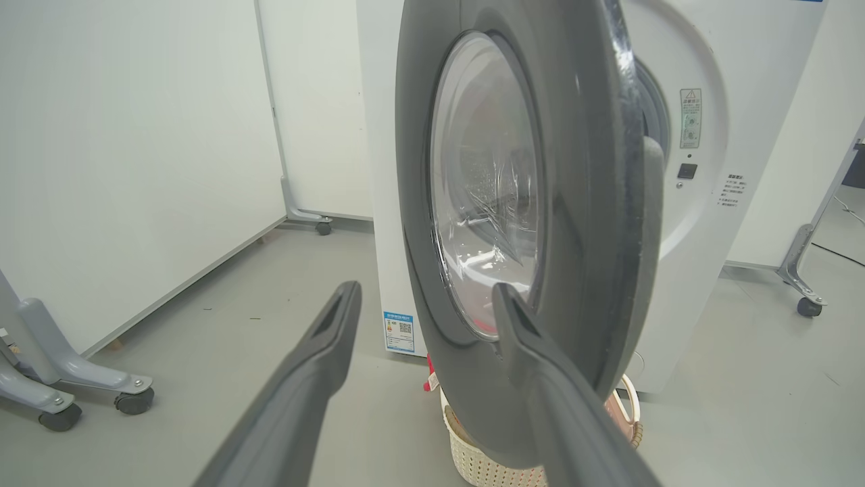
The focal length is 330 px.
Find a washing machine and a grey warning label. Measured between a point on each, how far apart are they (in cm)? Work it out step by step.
Washing machine: pixel (542, 76), depth ≈ 14.1 cm
Grey warning label: pixel (692, 95), depth ≈ 43.4 cm
Gap in the image plane ≈ 34.0 cm
Depth gap = 43.4 - 14.1 = 29.3 cm
Straight-line distance = √(gap in the image plane² + depth gap²) = √(34.0² + 29.3²) = 44.9 cm
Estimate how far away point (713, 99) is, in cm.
42.6
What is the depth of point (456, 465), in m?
0.539
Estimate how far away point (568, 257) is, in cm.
13.7
